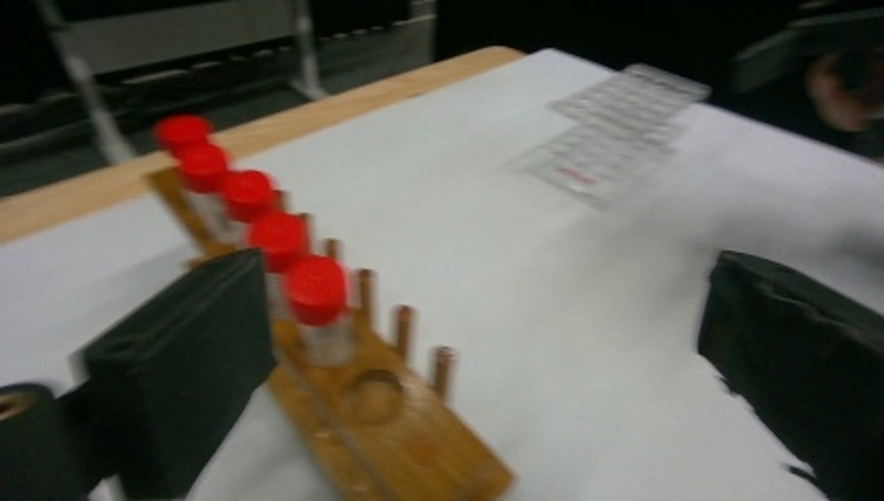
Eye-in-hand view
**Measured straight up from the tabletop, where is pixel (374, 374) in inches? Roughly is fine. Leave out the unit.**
3

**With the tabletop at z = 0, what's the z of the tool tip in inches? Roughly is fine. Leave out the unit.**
6

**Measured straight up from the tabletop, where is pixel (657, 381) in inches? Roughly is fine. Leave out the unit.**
0

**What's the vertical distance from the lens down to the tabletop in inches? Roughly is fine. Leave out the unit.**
9

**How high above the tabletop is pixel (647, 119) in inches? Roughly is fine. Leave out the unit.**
3

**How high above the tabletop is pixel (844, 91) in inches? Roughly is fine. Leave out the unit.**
5

